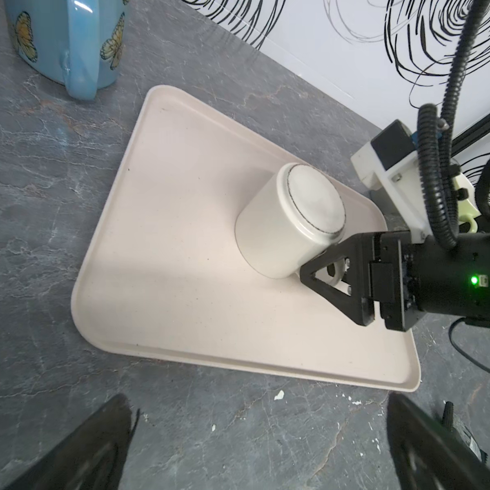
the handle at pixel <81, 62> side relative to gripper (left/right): left
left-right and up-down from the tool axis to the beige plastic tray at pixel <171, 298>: left 7 centimeters and down 5 centimeters
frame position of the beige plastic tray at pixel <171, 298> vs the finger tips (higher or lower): higher
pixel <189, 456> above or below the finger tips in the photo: below
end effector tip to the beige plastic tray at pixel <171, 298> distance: 15 centimeters
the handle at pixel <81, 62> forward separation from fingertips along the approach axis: 17 centimeters
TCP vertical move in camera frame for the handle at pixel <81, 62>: up
